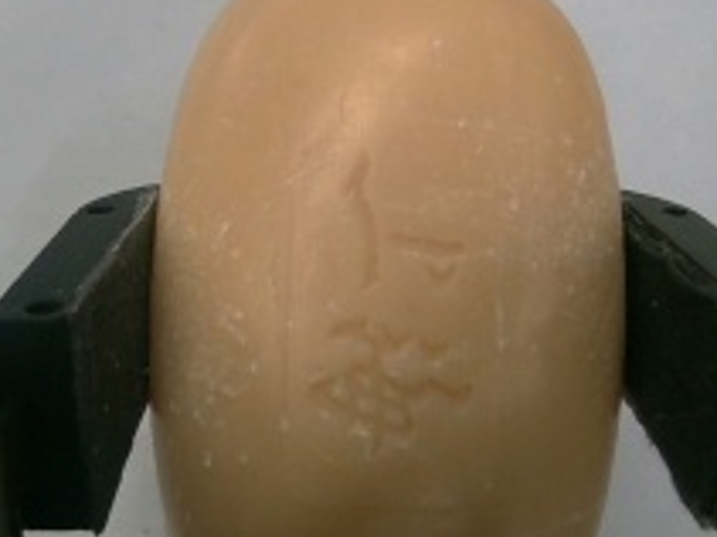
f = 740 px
Q1. The spot at pixel (650, 361) — depth (inches)? Number only.
A1. 3.7

Q2. The spot at pixel (643, 474) — depth (inches)? Number only.
A2. 5.6

Q3. The spot at pixel (565, 436) — depth (inches)? Number only.
A3. 3.5

Q4. The spot at pixel (212, 416) — depth (inches)? Number only.
A4. 3.4

Q5. The spot at pixel (579, 361) — depth (inches)? Number only.
A5. 3.5

Q6. The spot at pixel (236, 334) — depth (inches)? Number only.
A6. 3.3

